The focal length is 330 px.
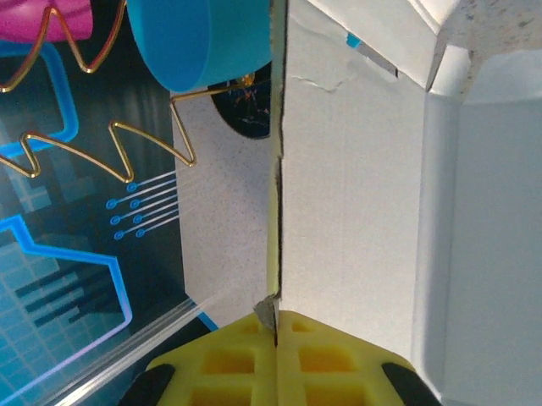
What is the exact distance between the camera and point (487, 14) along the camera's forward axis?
0.687 feet

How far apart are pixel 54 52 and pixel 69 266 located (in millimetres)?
342

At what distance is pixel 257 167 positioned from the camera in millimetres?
444

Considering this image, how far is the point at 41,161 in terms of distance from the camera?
44.0 centimetres

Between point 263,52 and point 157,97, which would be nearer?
point 263,52

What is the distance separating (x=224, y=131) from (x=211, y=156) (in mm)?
62

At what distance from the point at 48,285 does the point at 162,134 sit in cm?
31.5

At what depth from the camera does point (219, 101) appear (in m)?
0.41

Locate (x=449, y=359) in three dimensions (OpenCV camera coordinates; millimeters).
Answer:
(125, 109, 232)

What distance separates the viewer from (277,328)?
7.8cm

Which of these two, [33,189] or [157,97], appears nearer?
[33,189]

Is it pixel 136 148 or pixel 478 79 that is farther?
pixel 136 148

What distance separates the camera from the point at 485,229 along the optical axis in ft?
0.71

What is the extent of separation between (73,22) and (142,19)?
0.439 feet

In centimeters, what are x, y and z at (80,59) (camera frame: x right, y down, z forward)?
(-15.3, -11.7, 26.2)

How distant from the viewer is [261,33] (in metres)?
0.19

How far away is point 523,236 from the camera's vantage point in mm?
212

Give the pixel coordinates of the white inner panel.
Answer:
(356, 204)
